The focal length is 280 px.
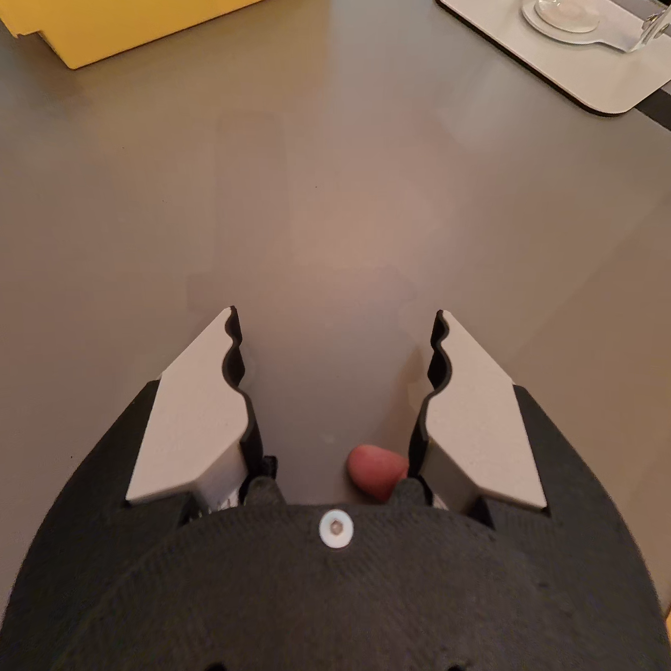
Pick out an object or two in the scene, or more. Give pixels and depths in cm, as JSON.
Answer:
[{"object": "grey table", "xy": [326, 181], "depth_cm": 19.9}]

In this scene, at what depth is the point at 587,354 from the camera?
6.65 inches

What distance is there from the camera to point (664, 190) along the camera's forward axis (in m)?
0.219

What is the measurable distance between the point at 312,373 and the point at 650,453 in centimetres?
18.8

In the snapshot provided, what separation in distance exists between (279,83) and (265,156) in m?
0.079

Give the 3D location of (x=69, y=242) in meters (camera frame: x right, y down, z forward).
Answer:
(-0.160, -0.056, 0.169)

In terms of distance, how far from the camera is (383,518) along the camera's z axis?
5.1cm

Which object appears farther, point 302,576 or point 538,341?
point 538,341

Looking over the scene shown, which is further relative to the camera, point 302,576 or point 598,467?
point 598,467

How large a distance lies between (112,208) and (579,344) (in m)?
0.302

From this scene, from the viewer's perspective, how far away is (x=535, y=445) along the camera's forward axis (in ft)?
0.226

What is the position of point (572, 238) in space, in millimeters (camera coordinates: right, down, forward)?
(167, -68, 197)

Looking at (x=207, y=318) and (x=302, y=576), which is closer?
(x=302, y=576)

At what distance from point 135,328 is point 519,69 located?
0.379 meters

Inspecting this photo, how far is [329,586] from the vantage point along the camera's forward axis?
43 millimetres

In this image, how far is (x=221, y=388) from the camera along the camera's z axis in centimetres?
8.3

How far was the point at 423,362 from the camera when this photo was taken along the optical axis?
161 millimetres

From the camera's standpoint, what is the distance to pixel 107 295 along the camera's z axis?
6.31 inches
